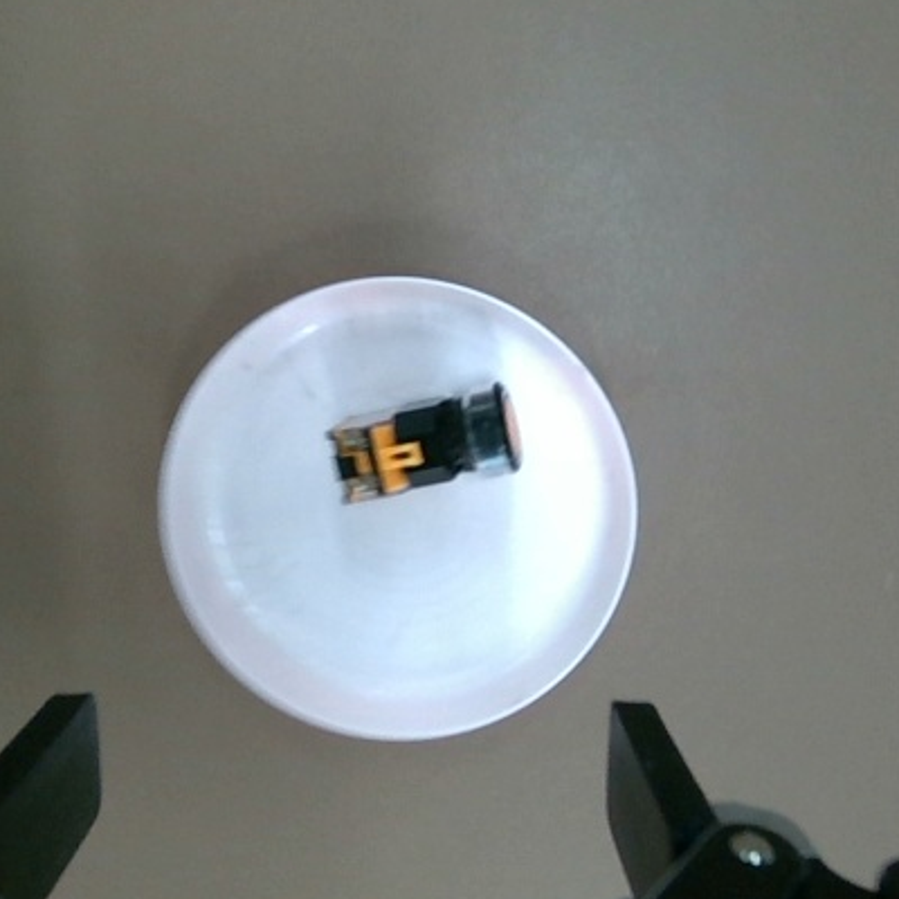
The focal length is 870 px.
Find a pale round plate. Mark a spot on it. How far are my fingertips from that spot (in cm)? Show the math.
Where the fingertips would meet: at (361, 722), depth ≈ 16.4 cm
Pale round plate: at (416, 614), depth ≈ 36.0 cm
Forward = object depth − fingertip depth = 36.0 − 16.4 = 19.6 cm
Right of the fingertips ≈ 1.0 cm
Down from the fingertips ≈ 2.7 cm
Distance = √(forward² + right² + down²) = √(19.6² + 1.0² + 2.7²) = 19.8 cm
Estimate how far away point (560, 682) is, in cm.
36.3
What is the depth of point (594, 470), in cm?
34.3
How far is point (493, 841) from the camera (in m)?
0.374
